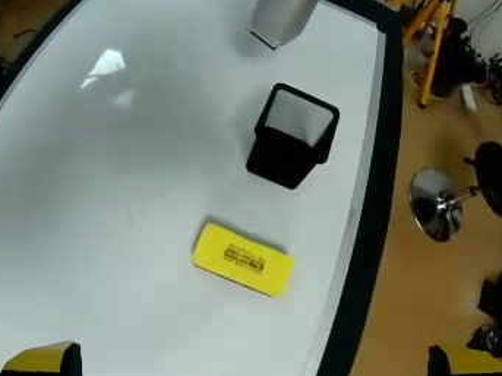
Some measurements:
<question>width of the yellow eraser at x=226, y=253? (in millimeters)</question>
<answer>Approx. 48 millimeters</answer>
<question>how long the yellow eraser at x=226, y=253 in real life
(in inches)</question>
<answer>Approx. 4.3 inches</answer>
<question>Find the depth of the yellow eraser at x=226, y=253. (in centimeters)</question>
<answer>Approx. 33.3 centimeters</answer>
